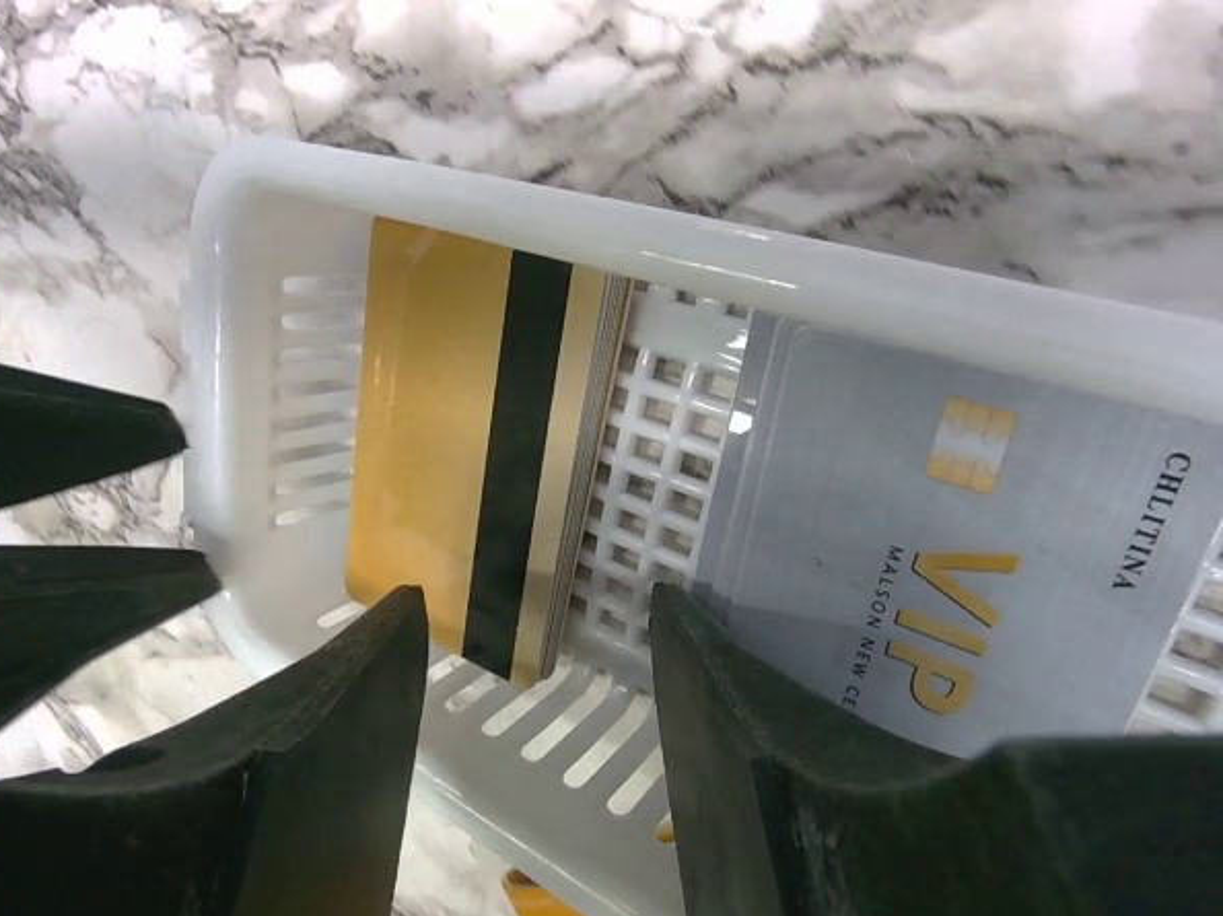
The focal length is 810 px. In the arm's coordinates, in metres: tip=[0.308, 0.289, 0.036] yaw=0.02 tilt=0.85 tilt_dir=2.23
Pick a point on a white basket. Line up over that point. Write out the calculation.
White basket: pixel (548, 770)
Spot straight below the gripper: (554, 596)
Error right in the picture ≈ 0.004 m
Error up in the picture ≈ -0.030 m
Picture right, in the arm's axes = (cos(yaw), sin(yaw)) = (cos(0.02), sin(0.02)) = (1.000, 0.020)
Picture up, in the arm's axes = (-sin(yaw), cos(yaw)) = (-0.020, 1.000)
Move = error right * picture right + error up * picture up = 0.004 * (1.000, 0.020) + (-0.030) * (-0.020, 1.000) = (0.005, -0.030) m
New position = tip + move = (0.308, 0.289) + (0.005, -0.030) = (0.313, 0.259) m
Length of the move = sqrt(0.005^2 + (-0.030)^2) = 0.030 m
Already lined up (within 0.02 m)? 0.030 >= 0.02, so no
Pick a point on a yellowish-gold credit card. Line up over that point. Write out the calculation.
Yellowish-gold credit card: pixel (488, 338)
Spot straight below the gripper: (554, 596)
Error right in the picture ≈ -0.012 m
Error up in the picture ≈ 0.048 m
Picture right, in the arm's axes = (cos(yaw), sin(yaw)) = (cos(0.02), sin(0.02)) = (1.000, 0.020)
Picture up, in the arm's axes = (-sin(yaw), cos(yaw)) = (-0.020, 1.000)
Move = error right * picture right + error up * picture up = -0.012 * (1.000, 0.020) + 0.048 * (-0.020, 1.000) = (-0.013, 0.048) m
New position = tip + move = (0.308, 0.289) + (-0.013, 0.048) = (0.295, 0.337) m
Length of the move = sqrt((-0.013)^2 + 0.048^2) = 0.050 m
Already lined up (within 0.02 m)? 0.050 >= 0.02, so no
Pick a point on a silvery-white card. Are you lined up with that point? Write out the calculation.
Silvery-white card: pixel (968, 560)
Spot straight below the gripper: (554, 596)
Error right in the picture ≈ 0.070 m
Error up in the picture ≈ 0.020 m
Picture right, in the arm's axes = (cos(yaw), sin(yaw)) = (cos(0.02), sin(0.02)) = (1.000, 0.020)
Picture up, in the arm's axes = (-sin(yaw), cos(yaw)) = (-0.020, 1.000)
Move = error right * picture right + error up * picture up = 0.070 * (1.000, 0.020) + 0.020 * (-0.020, 1.000) = (0.070, 0.021) m
New position = tip + move = (0.308, 0.289) + (0.070, 0.021) = (0.378, 0.310) m
Length of the move = sqrt(0.070^2 + 0.021^2) = 0.073 m
Lined up (within 0.02 m)? 0.073 >= 0.02, so no
